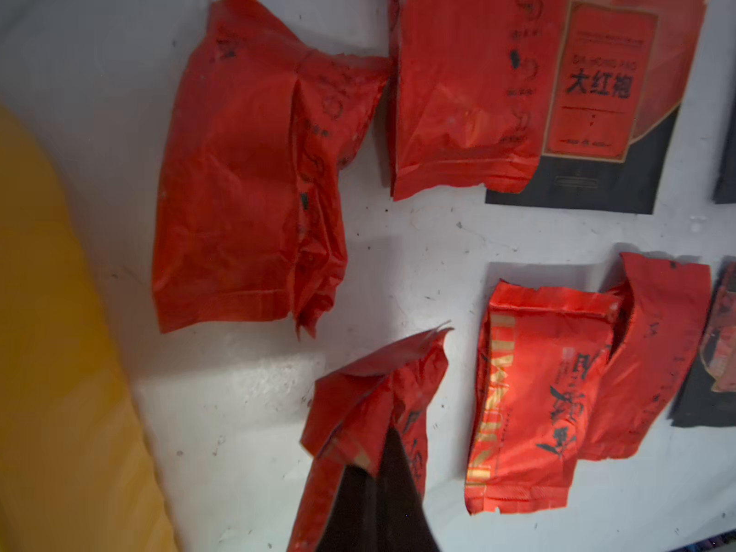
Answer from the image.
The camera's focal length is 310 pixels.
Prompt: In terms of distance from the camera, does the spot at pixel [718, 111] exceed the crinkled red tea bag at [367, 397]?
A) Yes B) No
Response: A

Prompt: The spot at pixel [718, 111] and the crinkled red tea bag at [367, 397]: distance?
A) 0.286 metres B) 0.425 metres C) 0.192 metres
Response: C

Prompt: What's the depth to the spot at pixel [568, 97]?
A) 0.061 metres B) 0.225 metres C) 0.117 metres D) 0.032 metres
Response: C

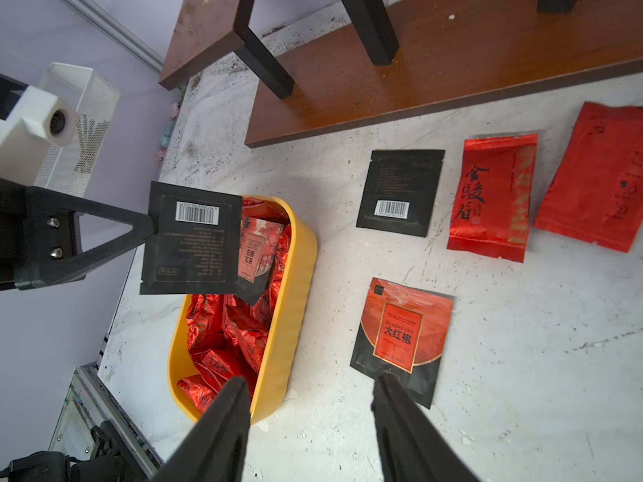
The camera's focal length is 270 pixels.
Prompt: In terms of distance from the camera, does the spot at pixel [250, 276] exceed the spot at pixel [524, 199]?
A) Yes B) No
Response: A

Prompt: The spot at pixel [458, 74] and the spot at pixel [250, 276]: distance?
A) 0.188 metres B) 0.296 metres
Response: B

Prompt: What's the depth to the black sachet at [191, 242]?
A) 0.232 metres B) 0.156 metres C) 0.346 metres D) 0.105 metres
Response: A

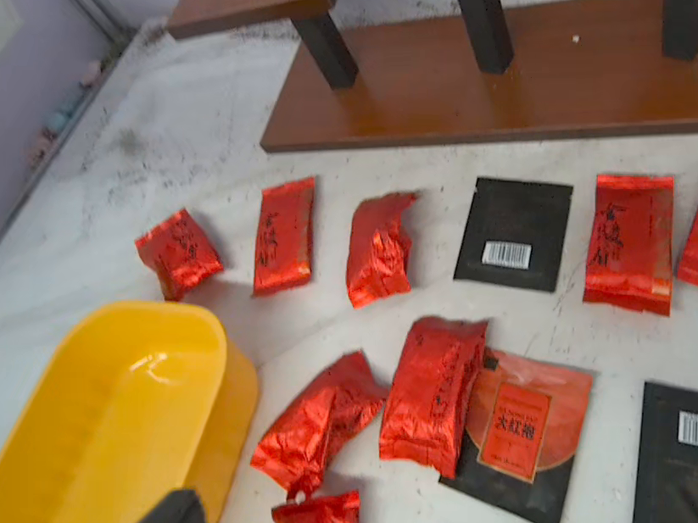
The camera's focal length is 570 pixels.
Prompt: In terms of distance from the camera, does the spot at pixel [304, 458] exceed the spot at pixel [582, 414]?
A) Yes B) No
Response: A

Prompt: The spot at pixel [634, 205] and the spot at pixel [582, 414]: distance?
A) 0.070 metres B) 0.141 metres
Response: B

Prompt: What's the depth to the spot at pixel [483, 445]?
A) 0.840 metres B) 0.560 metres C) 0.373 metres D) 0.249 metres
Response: C

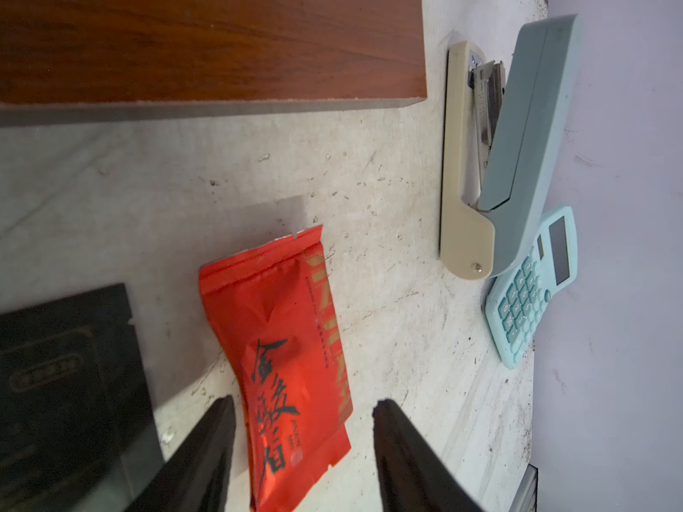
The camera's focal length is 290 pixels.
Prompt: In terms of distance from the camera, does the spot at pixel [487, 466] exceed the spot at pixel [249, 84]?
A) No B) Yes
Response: B

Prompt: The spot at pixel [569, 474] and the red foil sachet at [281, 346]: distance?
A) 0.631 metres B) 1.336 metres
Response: A

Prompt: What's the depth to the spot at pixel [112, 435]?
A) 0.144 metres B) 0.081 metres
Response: B

